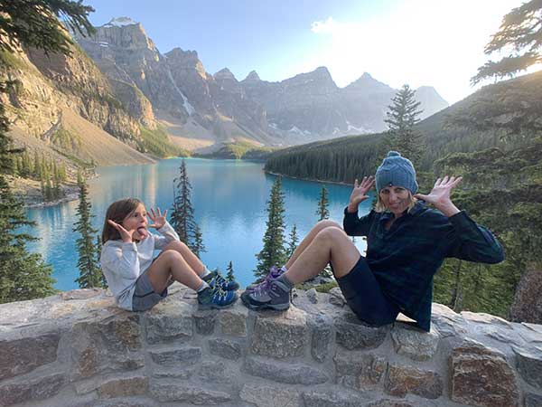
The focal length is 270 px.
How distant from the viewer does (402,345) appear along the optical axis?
204 centimetres

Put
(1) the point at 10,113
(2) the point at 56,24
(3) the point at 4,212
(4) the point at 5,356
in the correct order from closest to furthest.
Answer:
(4) the point at 5,356, (2) the point at 56,24, (1) the point at 10,113, (3) the point at 4,212

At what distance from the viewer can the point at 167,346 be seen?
2248mm

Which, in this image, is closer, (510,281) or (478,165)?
(478,165)

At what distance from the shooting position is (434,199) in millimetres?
1888

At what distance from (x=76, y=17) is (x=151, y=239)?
3342 millimetres

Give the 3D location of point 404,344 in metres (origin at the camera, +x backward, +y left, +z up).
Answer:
(-2.04, -1.00, -1.06)

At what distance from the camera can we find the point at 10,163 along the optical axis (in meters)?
6.33

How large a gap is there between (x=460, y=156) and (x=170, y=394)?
684 centimetres

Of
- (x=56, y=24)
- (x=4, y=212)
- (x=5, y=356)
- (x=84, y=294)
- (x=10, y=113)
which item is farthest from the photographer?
(x=4, y=212)

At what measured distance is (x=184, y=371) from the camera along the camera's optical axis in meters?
2.23

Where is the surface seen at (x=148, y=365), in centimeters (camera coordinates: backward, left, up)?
(-225, 102, -135)

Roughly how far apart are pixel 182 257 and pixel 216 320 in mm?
742

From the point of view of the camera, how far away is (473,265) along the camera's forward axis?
10.6 m

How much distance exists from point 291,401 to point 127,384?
1.32 meters

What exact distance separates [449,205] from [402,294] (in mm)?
761

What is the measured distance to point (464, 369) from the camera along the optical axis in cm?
196

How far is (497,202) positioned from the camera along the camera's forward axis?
5.68 metres

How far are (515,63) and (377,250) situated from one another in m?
6.19

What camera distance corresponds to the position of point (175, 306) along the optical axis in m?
2.38

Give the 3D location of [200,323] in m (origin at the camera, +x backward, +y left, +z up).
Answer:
(-2.26, 0.59, -1.00)

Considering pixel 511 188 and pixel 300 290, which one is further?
pixel 511 188

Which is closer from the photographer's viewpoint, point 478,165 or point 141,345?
point 141,345
